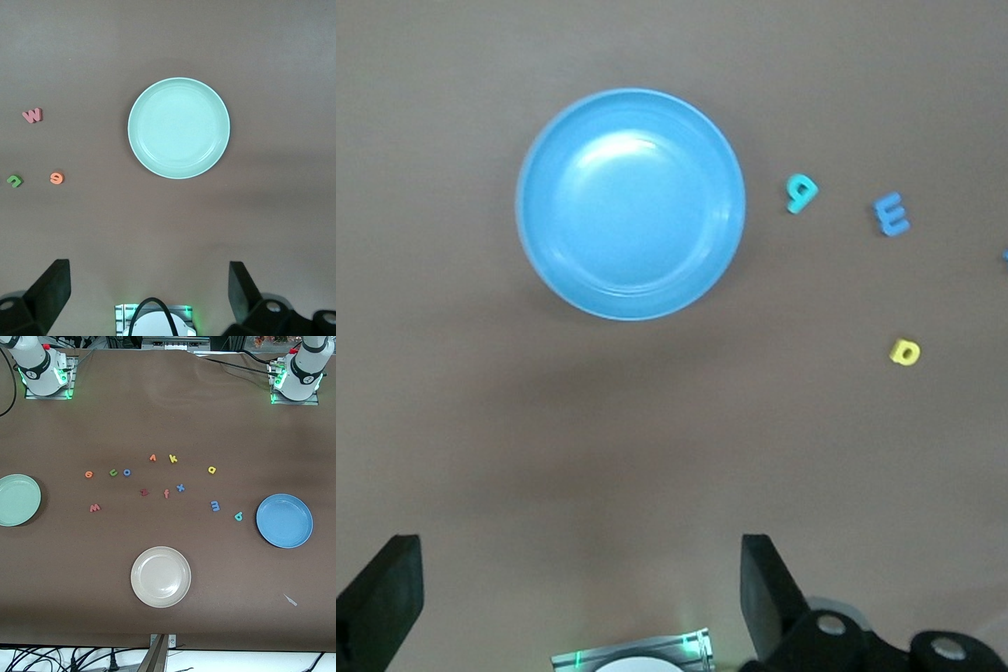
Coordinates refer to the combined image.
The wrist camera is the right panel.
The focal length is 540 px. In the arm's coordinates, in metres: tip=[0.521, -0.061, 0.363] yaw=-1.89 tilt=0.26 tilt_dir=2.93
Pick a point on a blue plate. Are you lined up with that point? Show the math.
Blue plate: at (631, 204)
Going straight down, the gripper lands at: (594, 279)
Error right in the picture ≈ 0.036 m
Error up in the picture ≈ 0.066 m
Picture right, in the arm's axes = (cos(yaw), sin(yaw)) = (cos(-1.89), sin(-1.89)) = (-0.314, -0.949)
Picture up, in the arm's axes = (-sin(yaw), cos(yaw)) = (0.949, -0.314)
Move = error right * picture right + error up * picture up = 0.036 * (-0.314, -0.949) + 0.066 * (0.949, -0.314) = (0.051, -0.055) m
Goal = tip + move = (0.521, -0.061) + (0.051, -0.055) = (0.572, -0.116) m
Distance to move = sqrt(0.051^2 + (-0.055)^2) = 0.075 m
Lined up (within 0.02 m)? 0.075 >= 0.02, so no
